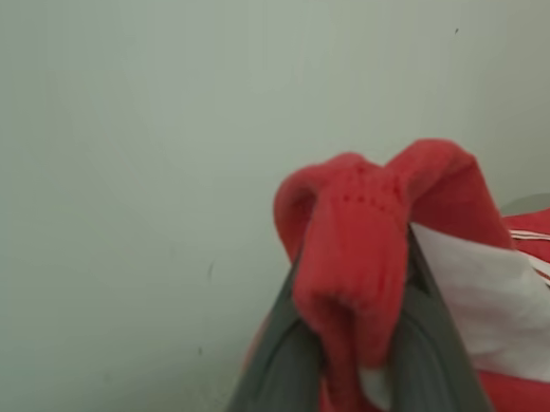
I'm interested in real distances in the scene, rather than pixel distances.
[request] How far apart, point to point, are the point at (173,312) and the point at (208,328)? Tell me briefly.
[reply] 4.7 centimetres
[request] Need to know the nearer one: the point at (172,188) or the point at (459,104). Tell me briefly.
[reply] The point at (172,188) sits closer.
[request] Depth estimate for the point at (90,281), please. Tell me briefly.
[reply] Its depth is about 47.3 centimetres.
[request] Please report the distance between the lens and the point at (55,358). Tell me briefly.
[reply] Maybe 47.8 centimetres.
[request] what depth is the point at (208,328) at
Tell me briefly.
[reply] The depth is 55.7 centimetres.
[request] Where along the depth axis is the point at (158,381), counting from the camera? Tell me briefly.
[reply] Close to 54.4 centimetres.
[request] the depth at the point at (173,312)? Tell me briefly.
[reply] Maybe 52.8 centimetres.
